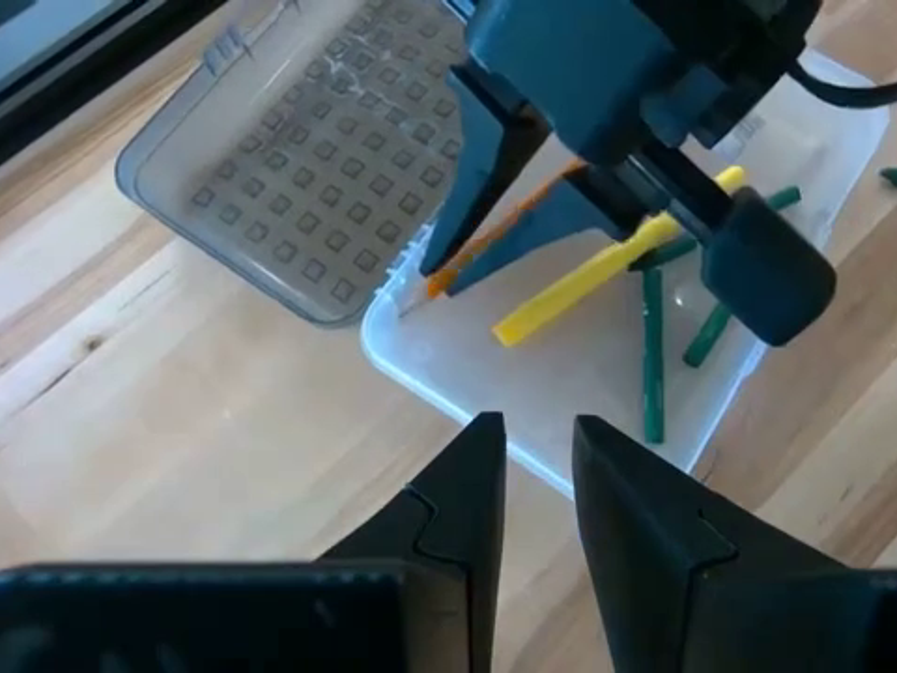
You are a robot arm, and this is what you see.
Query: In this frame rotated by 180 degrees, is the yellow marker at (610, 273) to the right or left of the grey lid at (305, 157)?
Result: left
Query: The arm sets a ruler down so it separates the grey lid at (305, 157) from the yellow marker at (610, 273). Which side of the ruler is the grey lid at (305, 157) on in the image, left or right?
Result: left
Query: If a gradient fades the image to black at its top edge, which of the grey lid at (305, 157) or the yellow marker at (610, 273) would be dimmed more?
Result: the grey lid
